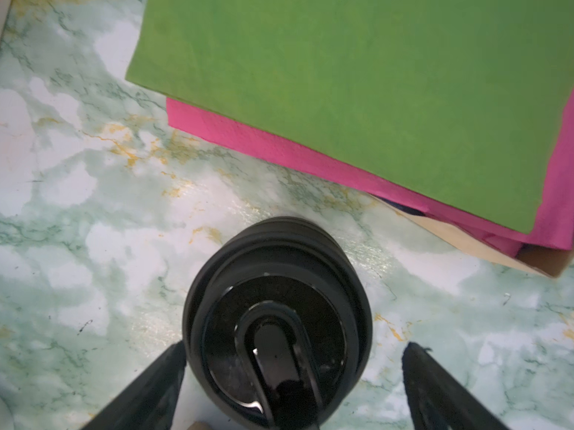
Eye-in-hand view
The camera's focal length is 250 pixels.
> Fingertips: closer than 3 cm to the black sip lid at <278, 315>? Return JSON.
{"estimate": true}
